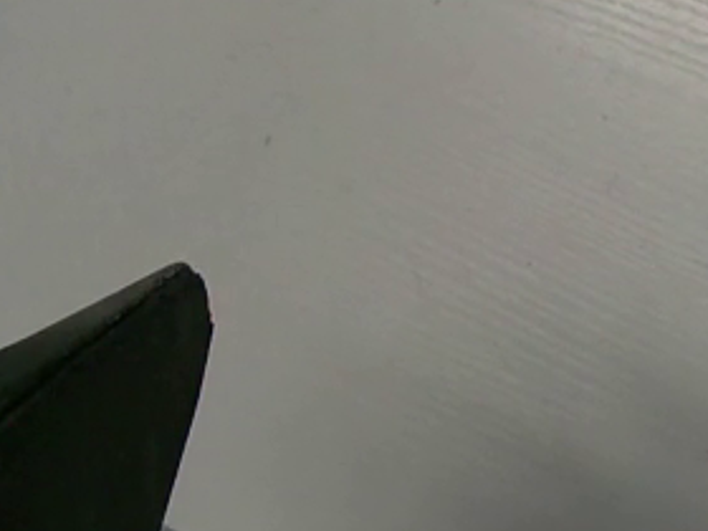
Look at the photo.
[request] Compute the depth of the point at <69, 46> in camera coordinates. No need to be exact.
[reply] around 36cm
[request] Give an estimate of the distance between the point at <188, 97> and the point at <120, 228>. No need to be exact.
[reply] around 5cm
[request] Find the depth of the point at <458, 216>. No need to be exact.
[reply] around 31cm
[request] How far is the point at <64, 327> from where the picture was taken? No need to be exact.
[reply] around 12cm
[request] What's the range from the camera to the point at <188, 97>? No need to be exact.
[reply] around 34cm
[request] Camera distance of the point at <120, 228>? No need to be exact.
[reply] around 35cm
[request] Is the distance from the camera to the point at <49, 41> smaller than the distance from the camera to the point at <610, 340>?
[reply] no
